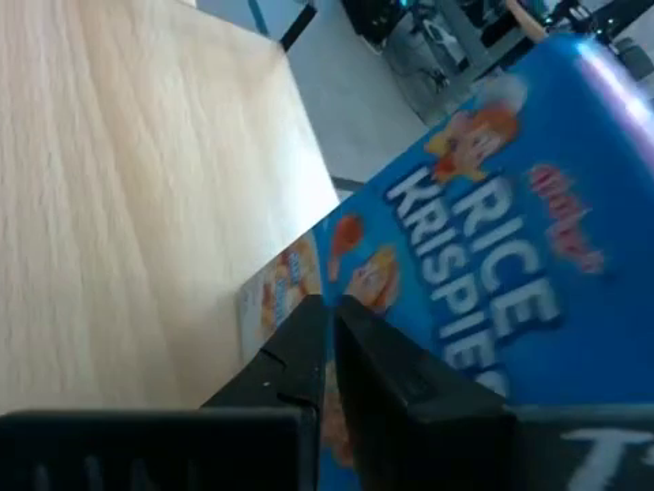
Q1. distance from camera to point (134, 156)?
(A) 307 millimetres
(B) 159 millimetres
A1. (B) 159 millimetres

Q2. Checking: how far is point (394, 268) from my camera right now?
(A) 203 millimetres
(B) 108 millimetres
(C) 58 millimetres
(D) 31 millimetres
A2. (B) 108 millimetres

Q3. Farther one, point (380, 134) or point (544, 337)?
(A) point (544, 337)
(B) point (380, 134)
A3. (B) point (380, 134)

Q4. Estimate how far point (440, 227) lies from point (502, 288) in the physical scene.
(A) 20 millimetres
(B) 41 millimetres
A4. (A) 20 millimetres

Q5. Would point (502, 288) be more than 200 millimetres from the camera in this shot?
(A) No
(B) Yes
A5. (A) No

Q6. What's the camera depth reading for point (440, 227)?
(A) 297 millimetres
(B) 101 millimetres
(C) 173 millimetres
(D) 59 millimetres
A6. (B) 101 millimetres

